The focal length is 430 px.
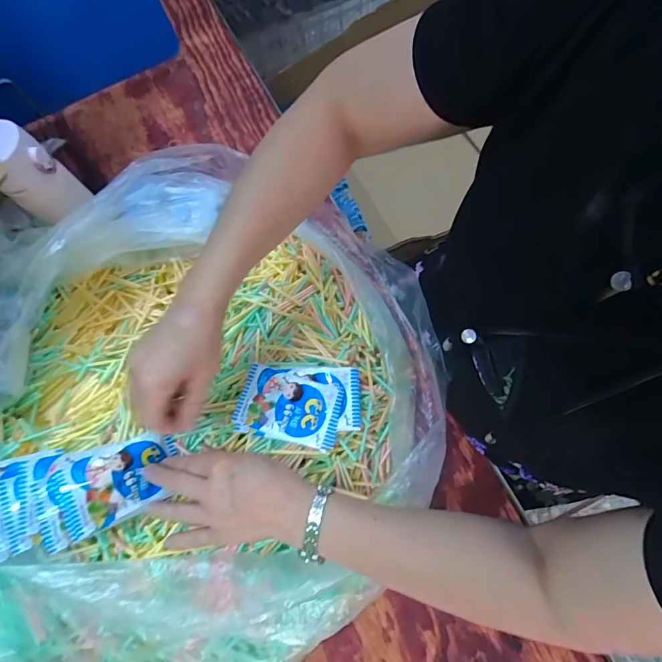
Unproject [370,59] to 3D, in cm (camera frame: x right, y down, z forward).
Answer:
(3.0, -20.8, 33.0)

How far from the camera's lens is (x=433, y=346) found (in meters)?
0.464

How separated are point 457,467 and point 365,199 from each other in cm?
55.8

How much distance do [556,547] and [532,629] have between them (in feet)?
0.191

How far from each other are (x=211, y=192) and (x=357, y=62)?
24.7cm

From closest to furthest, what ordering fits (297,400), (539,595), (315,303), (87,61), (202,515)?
(539,595)
(202,515)
(297,400)
(315,303)
(87,61)

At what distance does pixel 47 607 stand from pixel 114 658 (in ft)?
0.259

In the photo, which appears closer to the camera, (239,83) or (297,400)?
(297,400)

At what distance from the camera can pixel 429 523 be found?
352 millimetres

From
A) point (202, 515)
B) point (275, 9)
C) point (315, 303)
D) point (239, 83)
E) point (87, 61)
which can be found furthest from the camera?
point (275, 9)

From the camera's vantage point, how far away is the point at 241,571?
402 mm

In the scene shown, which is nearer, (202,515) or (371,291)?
(202,515)

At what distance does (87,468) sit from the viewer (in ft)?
1.291

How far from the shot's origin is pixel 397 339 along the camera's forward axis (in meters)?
0.516

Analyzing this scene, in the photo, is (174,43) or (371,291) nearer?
(371,291)

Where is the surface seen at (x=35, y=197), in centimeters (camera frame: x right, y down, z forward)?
(-33.1, -14.9, 48.1)

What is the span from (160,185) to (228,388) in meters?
0.255

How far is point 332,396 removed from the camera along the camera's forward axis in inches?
18.26

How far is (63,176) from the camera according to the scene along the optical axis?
0.491m

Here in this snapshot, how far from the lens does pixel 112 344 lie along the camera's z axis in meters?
0.509

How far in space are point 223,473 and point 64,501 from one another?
0.475 feet

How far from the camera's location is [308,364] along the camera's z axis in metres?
0.480

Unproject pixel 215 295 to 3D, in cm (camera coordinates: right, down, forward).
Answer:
(-9.8, -3.0, 36.4)
